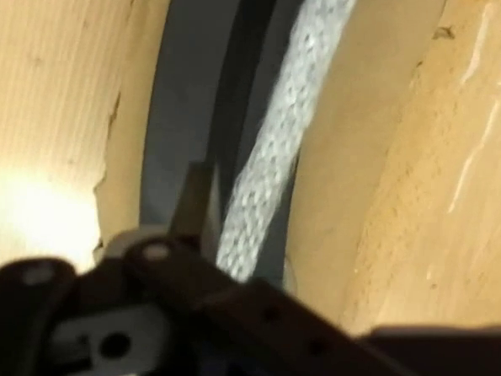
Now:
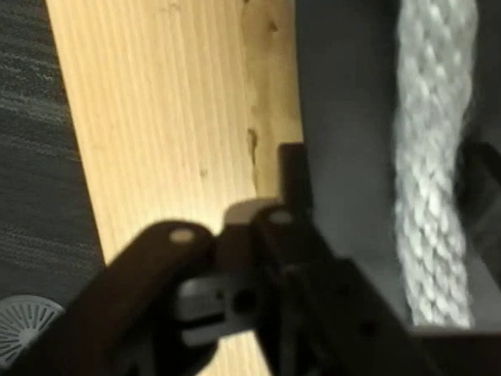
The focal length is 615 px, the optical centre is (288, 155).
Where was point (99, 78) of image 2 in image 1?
out of view
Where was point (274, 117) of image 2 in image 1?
out of view
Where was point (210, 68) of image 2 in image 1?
out of view
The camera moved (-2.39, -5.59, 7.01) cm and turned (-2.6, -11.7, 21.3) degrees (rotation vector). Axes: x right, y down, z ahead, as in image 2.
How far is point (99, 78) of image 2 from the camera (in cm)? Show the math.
In image 1: out of view, so can't triangulate
Depth: about 23.5 cm
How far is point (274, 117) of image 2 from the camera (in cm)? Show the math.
In image 1: out of view, so can't triangulate
Depth: about 18.0 cm
